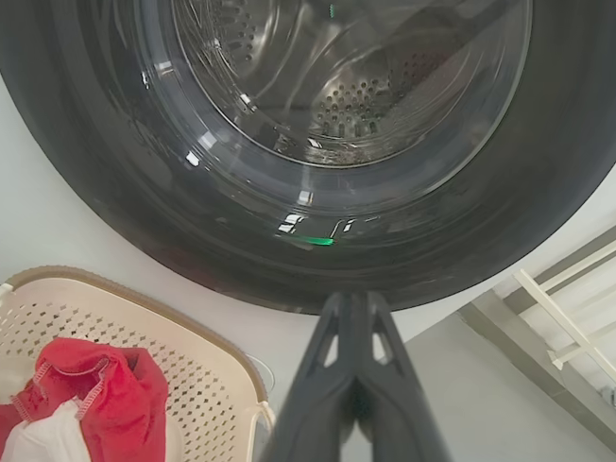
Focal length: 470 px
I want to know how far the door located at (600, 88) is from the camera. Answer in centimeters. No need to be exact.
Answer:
about 32 cm
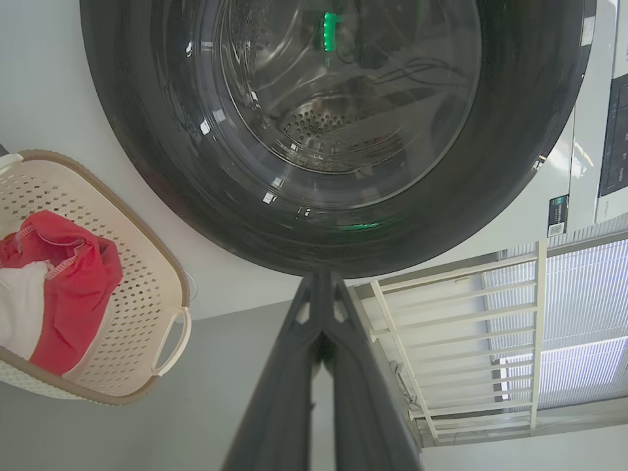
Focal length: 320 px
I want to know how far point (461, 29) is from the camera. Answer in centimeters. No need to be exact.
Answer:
about 30 cm
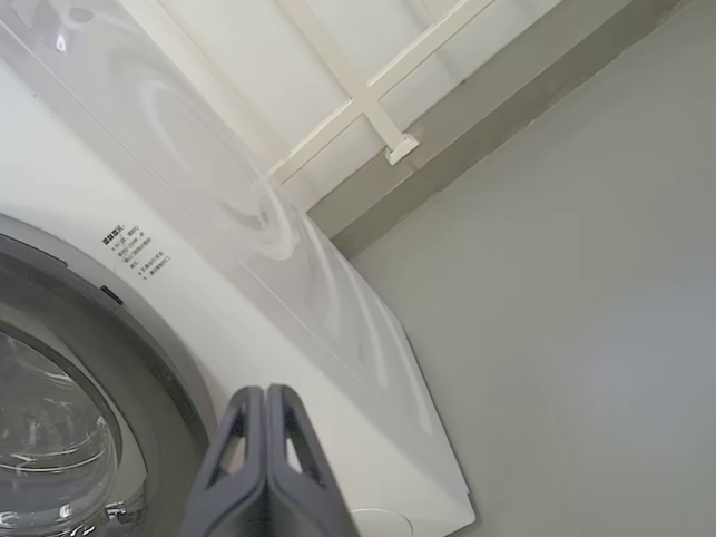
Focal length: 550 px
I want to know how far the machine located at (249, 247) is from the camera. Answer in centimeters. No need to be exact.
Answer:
about 50 cm
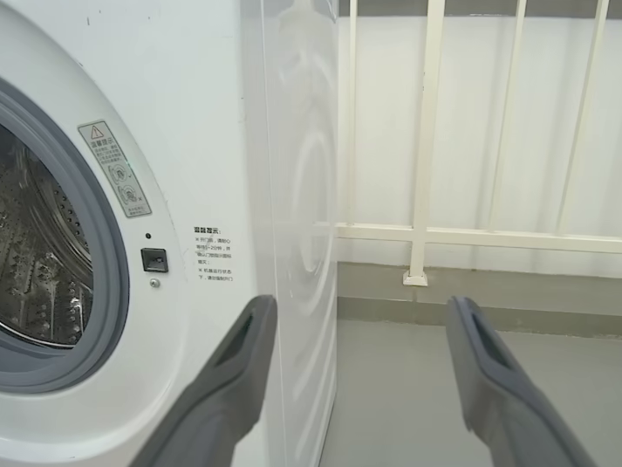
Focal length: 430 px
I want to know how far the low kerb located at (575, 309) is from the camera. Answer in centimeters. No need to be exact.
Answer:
about 105 cm
